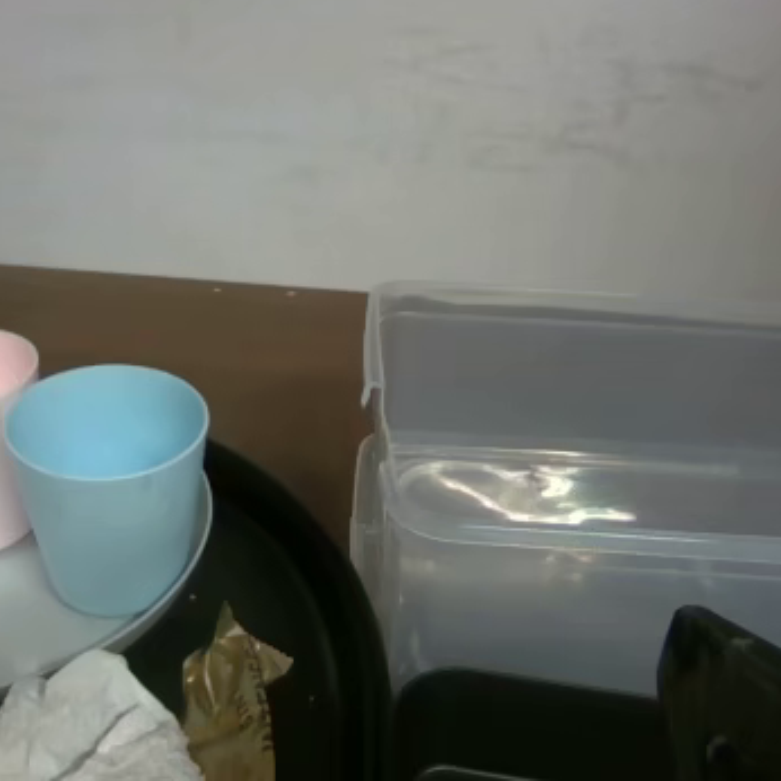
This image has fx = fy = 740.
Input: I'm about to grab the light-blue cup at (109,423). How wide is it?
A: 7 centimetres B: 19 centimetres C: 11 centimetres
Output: A
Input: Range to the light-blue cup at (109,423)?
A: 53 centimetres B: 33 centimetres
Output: B
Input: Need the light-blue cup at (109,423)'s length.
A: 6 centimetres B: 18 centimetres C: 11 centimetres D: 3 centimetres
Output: C
